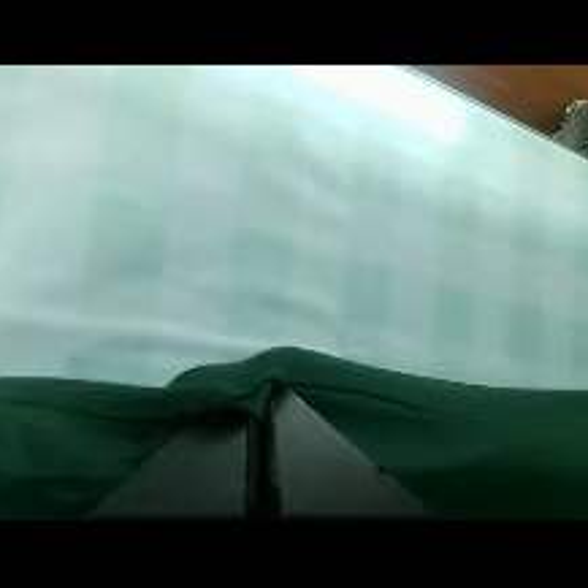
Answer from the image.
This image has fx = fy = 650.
<question>Which one is closer to the lens, the point at [543, 359] or the point at [6, 258], in this image?
(A) the point at [543, 359] (B) the point at [6, 258]</question>
<answer>(B) the point at [6, 258]</answer>
<question>depth from camera for the point at [524, 228]
(A) 1.103 m (B) 0.504 m</question>
<answer>(B) 0.504 m</answer>
<question>Let me know the depth of the point at [497, 166].
(A) 1.077 m (B) 0.492 m (C) 0.103 m (D) 0.225 m</question>
<answer>(B) 0.492 m</answer>
<question>Give me the range from the camera to the point at [567, 191].
(A) 0.250 m (B) 0.540 m</question>
<answer>(B) 0.540 m</answer>
<question>camera to the point at [31, 182] distance pls
(A) 0.301 m (B) 0.521 m</question>
<answer>(A) 0.301 m</answer>
